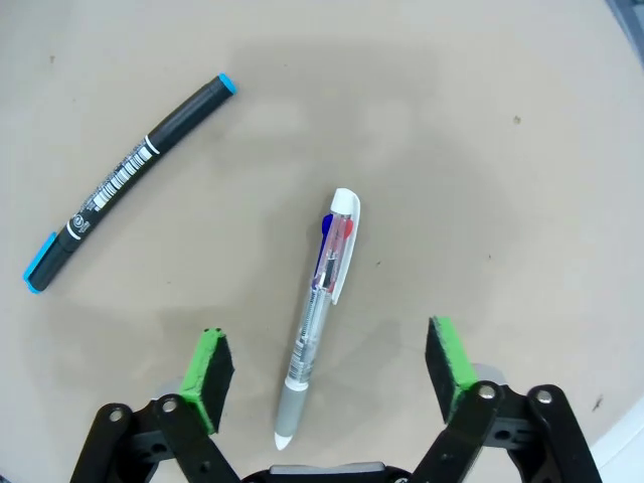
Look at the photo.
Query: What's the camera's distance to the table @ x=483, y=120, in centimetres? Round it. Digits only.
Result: 13
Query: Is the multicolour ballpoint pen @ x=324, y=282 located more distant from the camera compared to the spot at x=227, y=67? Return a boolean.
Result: true
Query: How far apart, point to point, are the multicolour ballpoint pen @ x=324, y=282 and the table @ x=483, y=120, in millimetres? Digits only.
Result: 94
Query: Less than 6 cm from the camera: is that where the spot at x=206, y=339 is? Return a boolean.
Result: false
